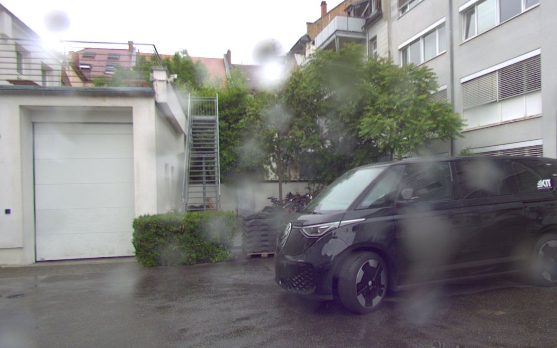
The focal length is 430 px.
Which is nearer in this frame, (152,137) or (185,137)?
(152,137)

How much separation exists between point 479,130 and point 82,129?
14.5 metres

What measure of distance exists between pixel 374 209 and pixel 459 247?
1.27 metres

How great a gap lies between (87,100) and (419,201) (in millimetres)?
8421

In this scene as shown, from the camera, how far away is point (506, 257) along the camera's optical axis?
5.57 metres

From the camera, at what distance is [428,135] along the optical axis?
50.3 ft

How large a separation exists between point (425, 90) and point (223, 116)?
9905 mm

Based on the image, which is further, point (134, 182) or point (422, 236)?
point (134, 182)

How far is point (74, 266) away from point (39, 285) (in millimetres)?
1420

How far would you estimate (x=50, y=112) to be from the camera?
11054 millimetres

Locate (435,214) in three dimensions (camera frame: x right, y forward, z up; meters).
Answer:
(2.02, 5.42, -0.50)

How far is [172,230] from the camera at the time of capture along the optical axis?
8.81 m

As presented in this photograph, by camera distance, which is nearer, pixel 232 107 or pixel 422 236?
pixel 422 236

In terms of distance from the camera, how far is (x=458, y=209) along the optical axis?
531cm

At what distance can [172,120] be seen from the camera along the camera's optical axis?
13.6m

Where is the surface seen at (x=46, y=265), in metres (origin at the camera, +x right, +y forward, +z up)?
(-5.52, 10.75, -2.14)

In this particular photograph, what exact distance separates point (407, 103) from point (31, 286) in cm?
1318

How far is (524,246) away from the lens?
222 inches

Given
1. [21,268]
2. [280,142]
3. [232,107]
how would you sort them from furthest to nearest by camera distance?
[232,107] > [280,142] > [21,268]

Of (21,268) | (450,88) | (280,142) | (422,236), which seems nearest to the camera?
(422,236)

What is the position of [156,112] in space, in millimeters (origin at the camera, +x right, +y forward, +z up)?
(-3042, 11182, 1513)

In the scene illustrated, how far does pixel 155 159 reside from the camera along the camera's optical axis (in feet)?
35.6

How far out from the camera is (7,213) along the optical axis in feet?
34.1
